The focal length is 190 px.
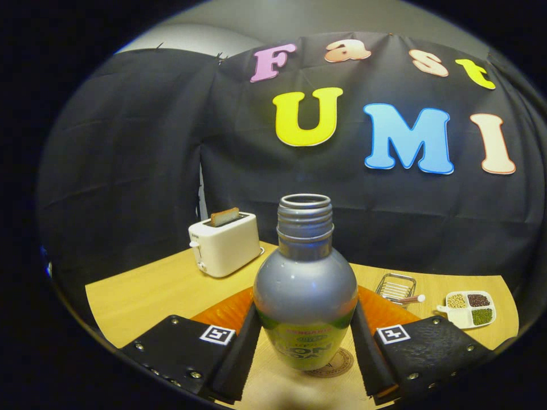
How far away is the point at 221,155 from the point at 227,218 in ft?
1.83

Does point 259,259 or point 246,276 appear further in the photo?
point 259,259

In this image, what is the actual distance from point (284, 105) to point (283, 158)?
0.30 metres

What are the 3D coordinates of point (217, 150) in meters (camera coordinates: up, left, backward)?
(0.349, 0.324, -0.990)

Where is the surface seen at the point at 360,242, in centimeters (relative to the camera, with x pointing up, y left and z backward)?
(-15.8, -31.6, -62.1)

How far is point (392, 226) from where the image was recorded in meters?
0.55

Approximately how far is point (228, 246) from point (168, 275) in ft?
0.82

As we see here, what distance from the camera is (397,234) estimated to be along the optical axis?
53.5 cm

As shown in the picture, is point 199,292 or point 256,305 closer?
point 256,305

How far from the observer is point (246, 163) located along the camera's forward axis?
0.89 metres

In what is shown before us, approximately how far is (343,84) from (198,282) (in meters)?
0.96

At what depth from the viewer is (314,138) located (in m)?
0.69

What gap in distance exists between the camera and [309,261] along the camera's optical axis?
3.56 inches

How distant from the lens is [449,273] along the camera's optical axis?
0.40m

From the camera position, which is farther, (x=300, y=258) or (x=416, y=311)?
(x=416, y=311)

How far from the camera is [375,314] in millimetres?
80

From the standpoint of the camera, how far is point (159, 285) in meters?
0.43

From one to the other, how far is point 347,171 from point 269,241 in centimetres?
50.4

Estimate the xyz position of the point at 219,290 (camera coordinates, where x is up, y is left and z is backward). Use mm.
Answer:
(-249, 152, -425)

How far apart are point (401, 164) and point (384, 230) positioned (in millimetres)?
278

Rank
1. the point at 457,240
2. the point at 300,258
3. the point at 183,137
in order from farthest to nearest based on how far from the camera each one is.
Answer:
1. the point at 183,137
2. the point at 457,240
3. the point at 300,258

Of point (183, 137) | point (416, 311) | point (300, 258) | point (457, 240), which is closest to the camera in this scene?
point (300, 258)

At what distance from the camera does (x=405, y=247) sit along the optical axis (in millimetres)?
519
